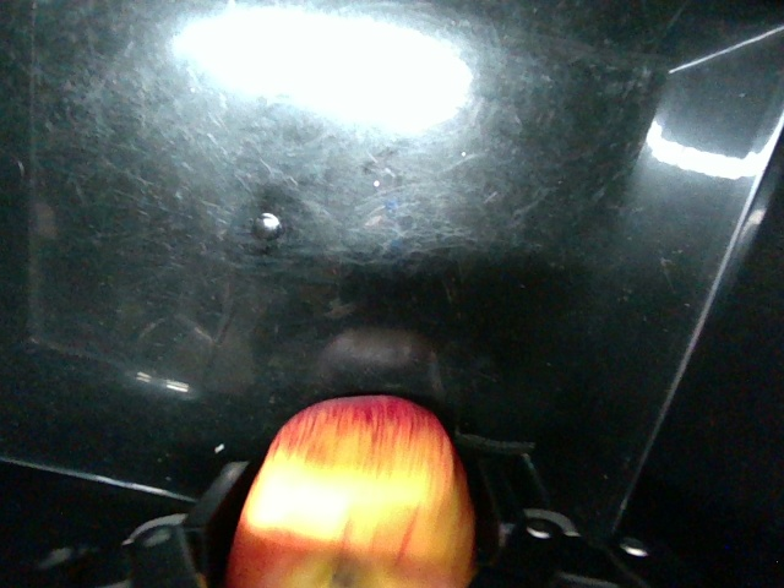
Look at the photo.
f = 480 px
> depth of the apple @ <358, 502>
Approx. 12.1 centimeters.
